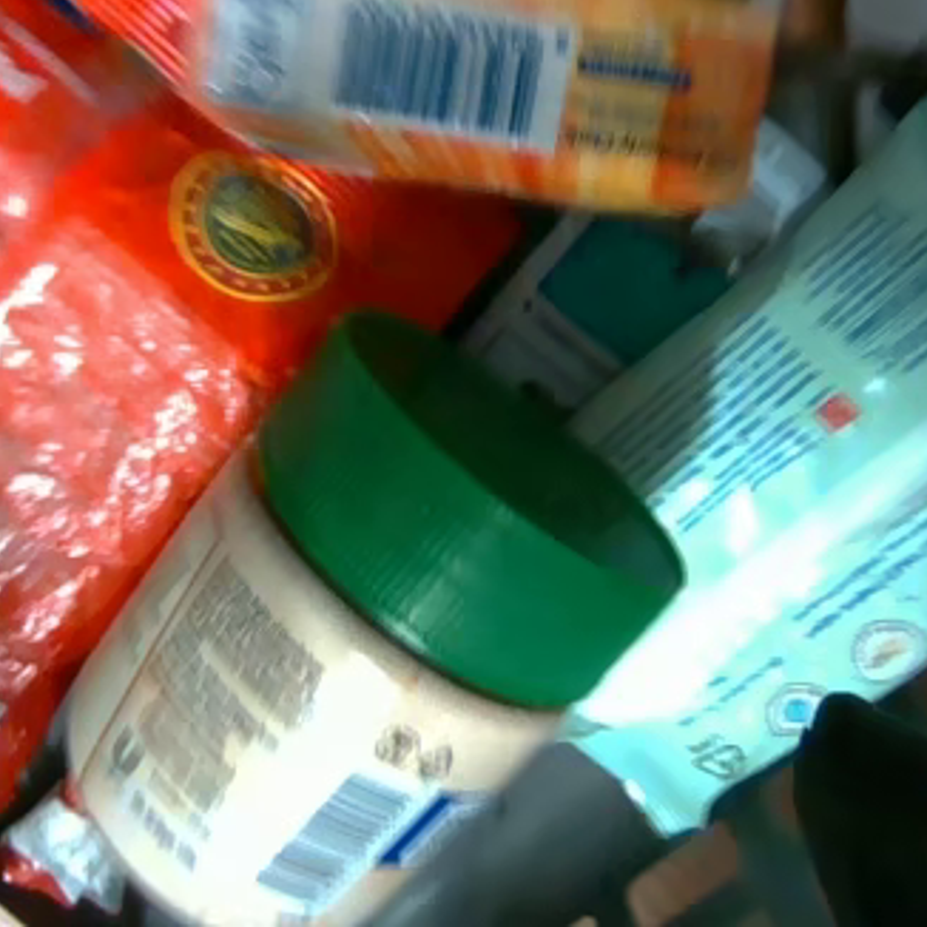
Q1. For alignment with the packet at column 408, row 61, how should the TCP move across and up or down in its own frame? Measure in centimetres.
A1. To center the packet at column 408, row 61 on the tool axis, the gripper moves 0.4 centimetres right and 6.1 centimetres up.

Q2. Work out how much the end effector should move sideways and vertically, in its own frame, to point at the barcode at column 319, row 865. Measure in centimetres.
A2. Move the gripper 0.8 centimetres left and 4.1 centimetres down.

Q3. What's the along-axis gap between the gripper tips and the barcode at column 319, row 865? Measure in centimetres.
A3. 1.7 centimetres along the approach axis.

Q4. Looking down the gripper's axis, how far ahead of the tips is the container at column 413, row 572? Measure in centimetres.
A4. Approximately 2.4 centimetres.

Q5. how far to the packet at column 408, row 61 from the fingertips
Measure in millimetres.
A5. Something like 82 millimetres.

